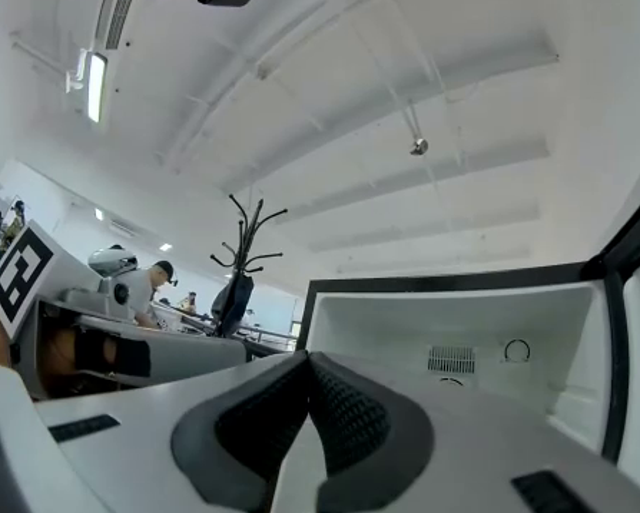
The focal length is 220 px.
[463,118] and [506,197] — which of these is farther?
[506,197]

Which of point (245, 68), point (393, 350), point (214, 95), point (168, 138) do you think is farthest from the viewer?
point (168, 138)

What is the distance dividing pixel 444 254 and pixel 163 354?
6.687 metres

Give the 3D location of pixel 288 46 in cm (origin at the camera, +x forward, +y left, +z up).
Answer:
(195.5, 35.2, 256.9)

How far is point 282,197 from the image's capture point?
501.5 centimetres

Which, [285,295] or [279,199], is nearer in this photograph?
[279,199]

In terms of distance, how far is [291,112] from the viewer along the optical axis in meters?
3.041

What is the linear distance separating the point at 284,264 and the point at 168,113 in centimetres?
497.3

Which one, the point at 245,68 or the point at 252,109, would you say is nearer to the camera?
the point at 245,68

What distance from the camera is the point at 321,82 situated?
2.525 metres

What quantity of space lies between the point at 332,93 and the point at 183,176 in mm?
3667

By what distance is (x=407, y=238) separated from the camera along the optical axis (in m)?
5.527

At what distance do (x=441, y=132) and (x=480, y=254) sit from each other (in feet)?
13.258

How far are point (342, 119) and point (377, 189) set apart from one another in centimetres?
169.2

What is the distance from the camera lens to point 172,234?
5.757 m

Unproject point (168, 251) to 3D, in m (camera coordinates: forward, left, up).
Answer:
(6.142, 4.961, 0.107)

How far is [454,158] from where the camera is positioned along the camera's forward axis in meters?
3.246

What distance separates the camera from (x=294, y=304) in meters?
6.545

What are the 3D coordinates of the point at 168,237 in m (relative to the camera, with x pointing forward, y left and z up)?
(5.802, 4.709, 0.550)

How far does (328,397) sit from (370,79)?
3.460 metres

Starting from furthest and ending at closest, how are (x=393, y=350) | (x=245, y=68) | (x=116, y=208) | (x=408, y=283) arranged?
(x=116, y=208)
(x=245, y=68)
(x=393, y=350)
(x=408, y=283)

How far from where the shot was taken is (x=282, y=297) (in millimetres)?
6466

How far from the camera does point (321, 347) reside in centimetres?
42.5
